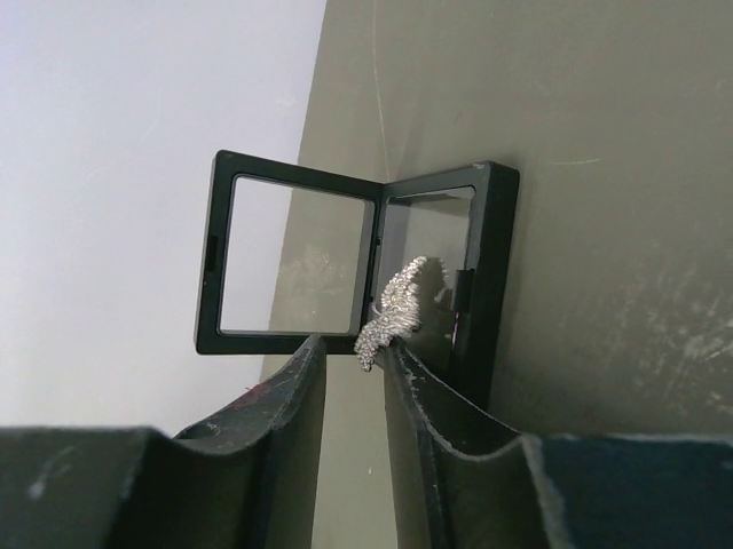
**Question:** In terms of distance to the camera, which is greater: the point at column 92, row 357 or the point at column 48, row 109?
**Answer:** point at column 92, row 357

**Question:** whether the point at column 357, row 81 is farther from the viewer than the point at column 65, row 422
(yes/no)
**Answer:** no

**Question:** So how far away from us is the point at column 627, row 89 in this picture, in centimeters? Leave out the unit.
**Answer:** 8

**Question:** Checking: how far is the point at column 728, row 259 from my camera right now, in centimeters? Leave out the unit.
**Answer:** 7

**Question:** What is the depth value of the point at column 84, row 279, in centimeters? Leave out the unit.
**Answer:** 41

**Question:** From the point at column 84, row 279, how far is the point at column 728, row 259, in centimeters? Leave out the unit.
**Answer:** 47

